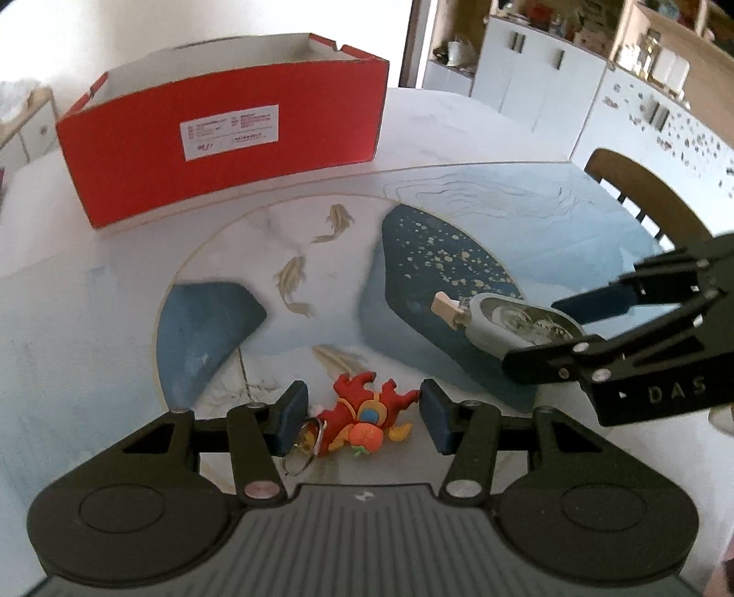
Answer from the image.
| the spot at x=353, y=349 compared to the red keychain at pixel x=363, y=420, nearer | The red keychain at pixel x=363, y=420. |
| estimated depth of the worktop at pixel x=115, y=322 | 7.1 in. |
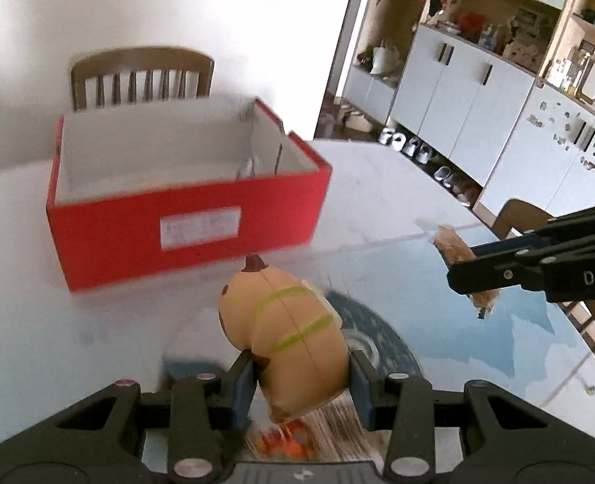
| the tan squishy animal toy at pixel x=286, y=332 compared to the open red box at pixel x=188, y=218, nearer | The tan squishy animal toy. |
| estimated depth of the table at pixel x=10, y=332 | 10.5 in. |
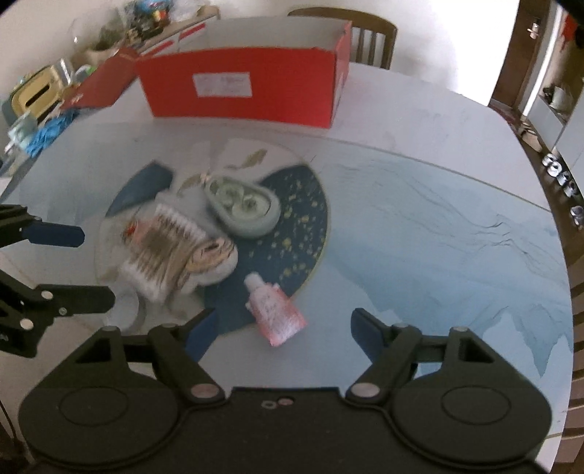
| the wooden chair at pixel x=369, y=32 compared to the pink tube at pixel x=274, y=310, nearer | The pink tube. |
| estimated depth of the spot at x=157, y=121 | 14.0 in. |
